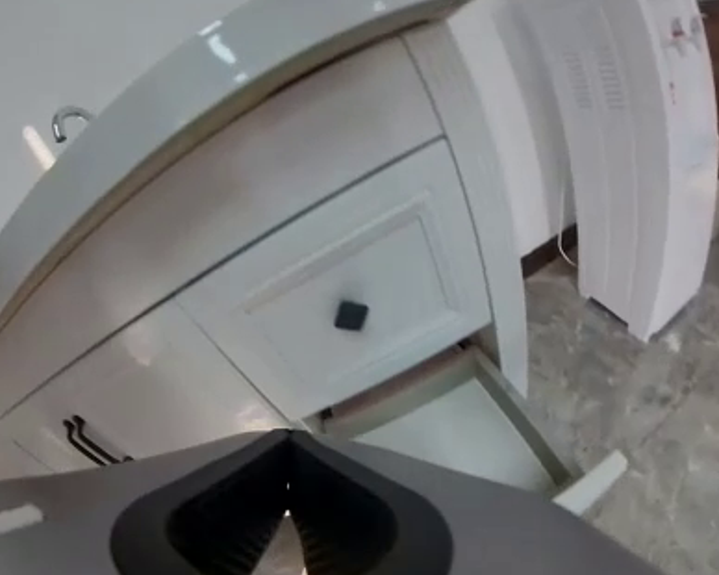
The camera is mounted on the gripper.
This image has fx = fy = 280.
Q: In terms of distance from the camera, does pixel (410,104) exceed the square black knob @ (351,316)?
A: no
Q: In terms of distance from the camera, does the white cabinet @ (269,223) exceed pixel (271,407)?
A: no
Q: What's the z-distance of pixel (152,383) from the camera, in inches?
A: 10.2 inches
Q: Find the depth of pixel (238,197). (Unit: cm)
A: 21.4 centimetres
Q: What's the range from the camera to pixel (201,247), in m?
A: 0.220 metres
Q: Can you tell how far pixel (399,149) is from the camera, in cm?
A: 23.9 centimetres
